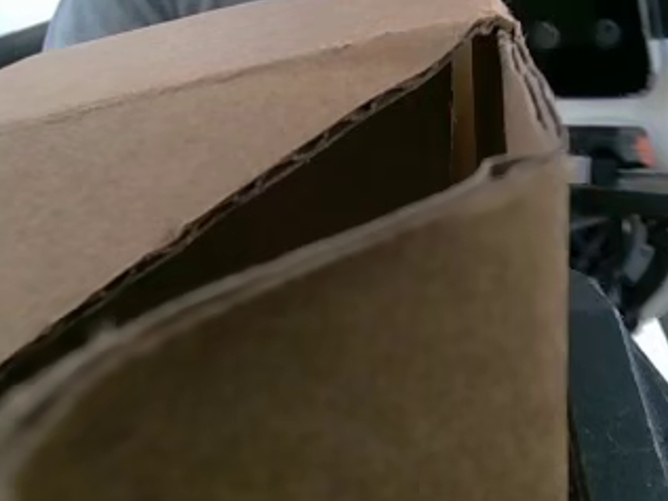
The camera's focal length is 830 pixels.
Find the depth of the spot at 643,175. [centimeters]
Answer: 20.4 centimeters
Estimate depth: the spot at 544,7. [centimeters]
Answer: 21.1 centimeters
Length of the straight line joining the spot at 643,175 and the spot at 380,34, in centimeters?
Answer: 15.2 centimeters
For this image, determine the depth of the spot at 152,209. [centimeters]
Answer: 6.4 centimeters
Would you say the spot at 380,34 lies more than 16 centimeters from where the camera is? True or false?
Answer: false
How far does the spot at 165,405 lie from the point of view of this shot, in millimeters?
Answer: 53 millimeters
